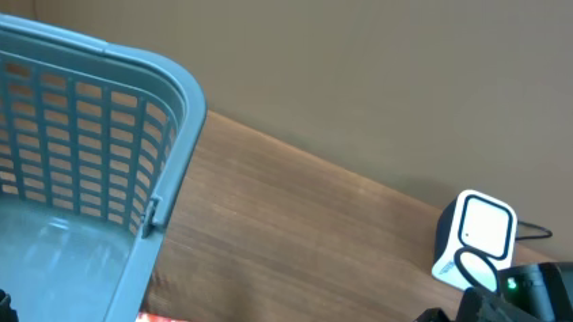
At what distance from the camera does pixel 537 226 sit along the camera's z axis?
0.74 metres

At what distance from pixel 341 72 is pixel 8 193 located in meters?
0.48

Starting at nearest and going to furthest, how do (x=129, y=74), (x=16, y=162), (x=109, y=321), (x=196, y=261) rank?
(x=109, y=321), (x=129, y=74), (x=16, y=162), (x=196, y=261)

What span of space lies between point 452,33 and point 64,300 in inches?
22.64

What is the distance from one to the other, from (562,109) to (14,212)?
28.14 inches

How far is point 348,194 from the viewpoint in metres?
0.73

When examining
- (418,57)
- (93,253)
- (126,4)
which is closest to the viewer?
(93,253)

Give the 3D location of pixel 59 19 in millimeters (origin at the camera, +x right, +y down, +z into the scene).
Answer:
(-406, -253, 743)

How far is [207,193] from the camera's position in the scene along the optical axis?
651 millimetres

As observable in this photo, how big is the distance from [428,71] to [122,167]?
1.405 ft

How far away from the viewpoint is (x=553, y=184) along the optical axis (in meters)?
0.69

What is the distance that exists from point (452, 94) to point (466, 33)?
0.298ft

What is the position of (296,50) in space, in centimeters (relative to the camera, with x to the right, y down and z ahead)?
(1.4, -16.5, 66.5)

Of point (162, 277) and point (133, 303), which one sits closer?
point (133, 303)

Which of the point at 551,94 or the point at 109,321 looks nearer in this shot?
the point at 109,321

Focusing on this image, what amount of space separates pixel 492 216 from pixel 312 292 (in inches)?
11.12

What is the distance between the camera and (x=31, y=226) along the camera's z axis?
50.8cm

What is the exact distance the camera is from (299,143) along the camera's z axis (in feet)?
2.54

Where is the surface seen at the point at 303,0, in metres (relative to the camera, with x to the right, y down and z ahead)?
(0.022, -0.221, 0.612)

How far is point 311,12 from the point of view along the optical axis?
2.033ft

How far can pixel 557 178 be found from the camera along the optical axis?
68.3 centimetres

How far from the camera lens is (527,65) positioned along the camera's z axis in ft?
1.94
